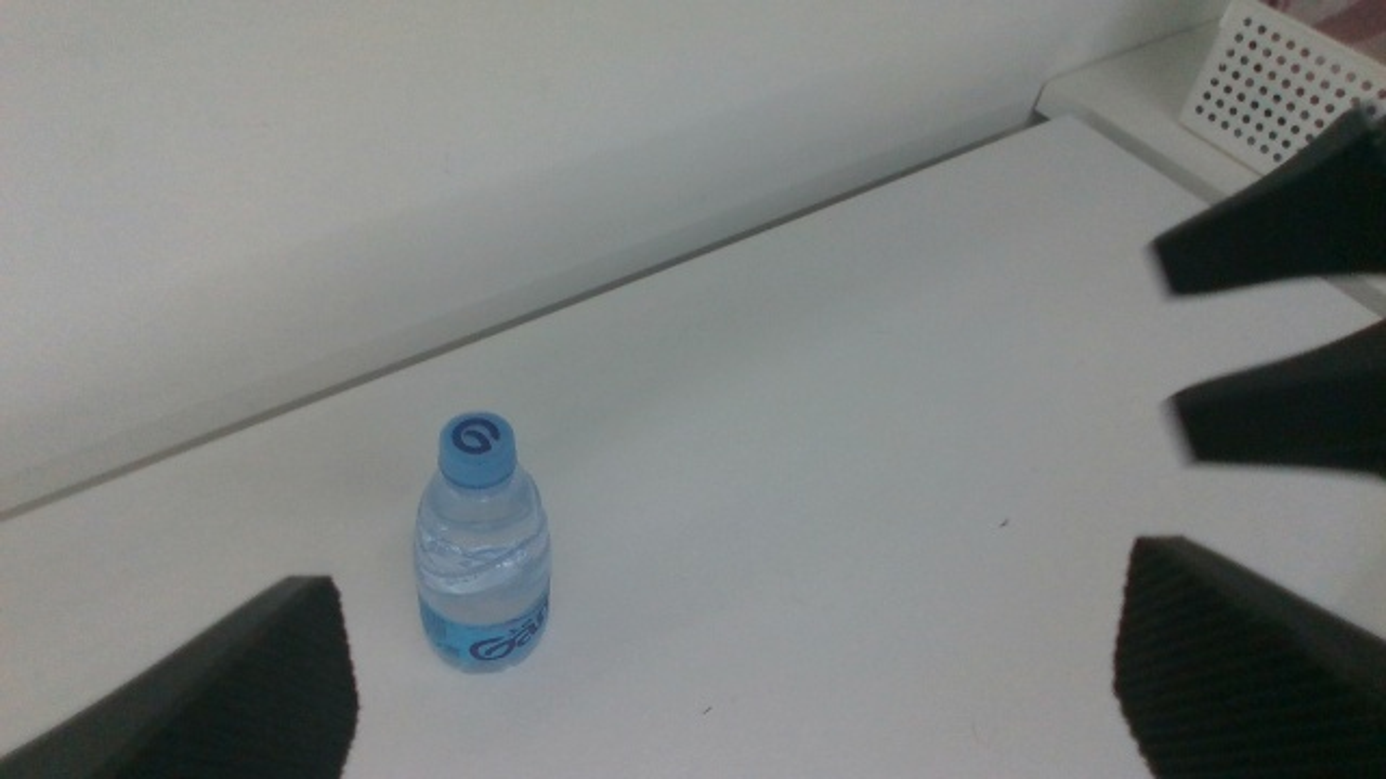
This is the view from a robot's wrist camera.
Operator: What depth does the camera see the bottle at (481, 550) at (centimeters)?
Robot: 45.0 cm.
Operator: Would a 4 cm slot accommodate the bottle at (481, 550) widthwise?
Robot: No.
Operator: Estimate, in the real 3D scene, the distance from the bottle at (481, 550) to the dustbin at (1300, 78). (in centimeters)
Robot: 85.9 cm.
